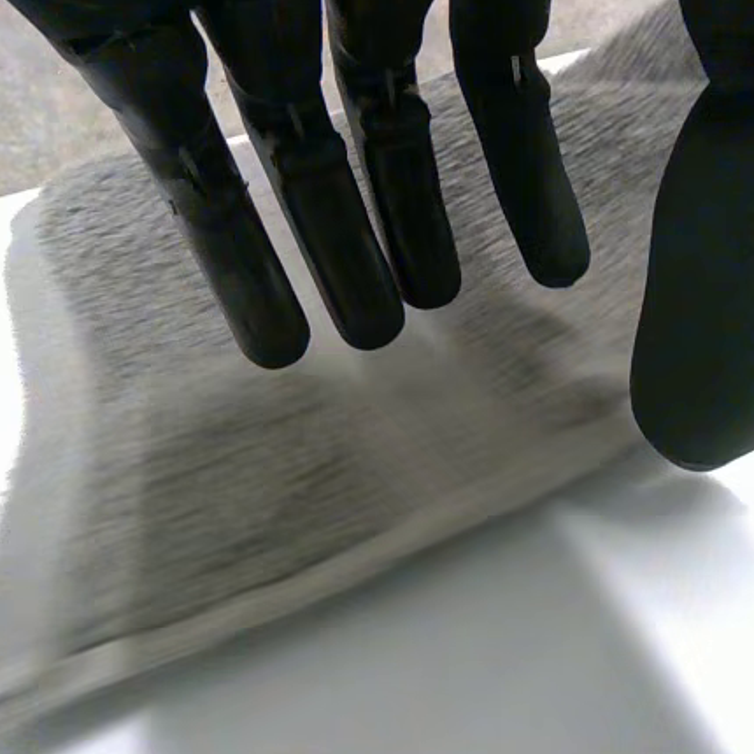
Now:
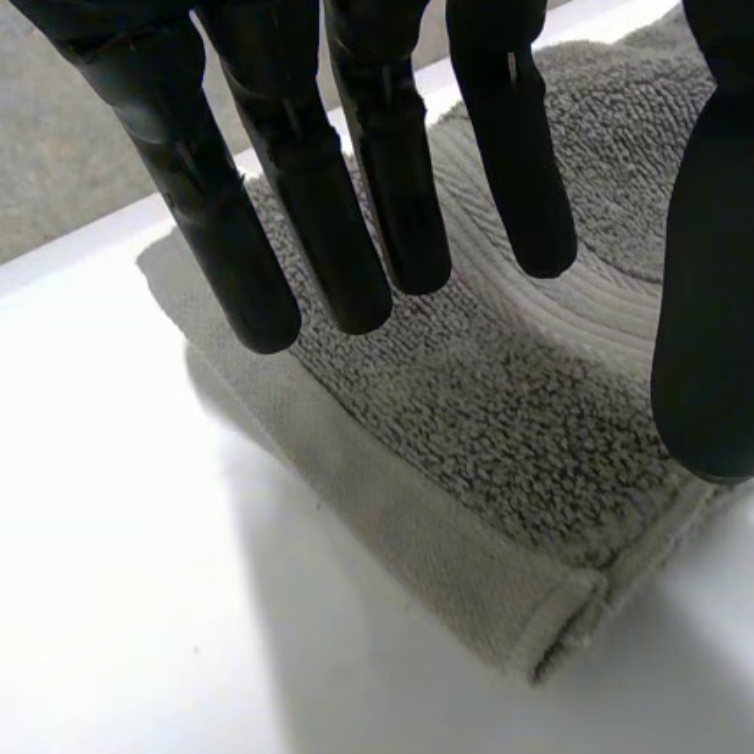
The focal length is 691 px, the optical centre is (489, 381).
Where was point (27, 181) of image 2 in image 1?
[34, 122]
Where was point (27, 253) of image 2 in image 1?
[20, 192]
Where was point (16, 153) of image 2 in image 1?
[29, 93]
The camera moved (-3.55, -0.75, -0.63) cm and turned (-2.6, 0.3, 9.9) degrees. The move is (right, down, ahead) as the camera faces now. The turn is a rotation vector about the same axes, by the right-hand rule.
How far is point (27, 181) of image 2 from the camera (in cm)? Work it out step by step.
Same point in image 1: (34, 122)
Lens distortion: small
Corrected for the turn = (34, 122) rotated by (2.6, -0.3, -9.9) degrees = (-20, 169)
Shift in x = -20 - 27 = -47 px
Pixels from centre = -20 - 489 = -509 px
Depth = (focal length * move right - pixels from centre * move ahead) / shift = (691 * (-3.55) - (-509) * (-0.63)) / (-47) = (-2453.05 - 320.67) / (-47) = -2773.72 / (-47) = 59.0 cm
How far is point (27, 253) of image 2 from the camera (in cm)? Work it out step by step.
Same point in image 1: (20, 192)
Lens distortion: small
Corrected for the turn = (20, 192) rotated by (2.6, -0.3, -9.9) degrees = (-19, 243)
Shift in x = -19 - 27 = -46 px
Pixels from centre = -19 - 489 = -508 px
Depth = (focal length * move right - pixels from centre * move ahead) / shift = (691 * (-3.55) - (-508) * (-0.63)) / (-46) = (-2453.05 - 320.04) / (-46) = -2773.09 / (-46) = 60.3 cm
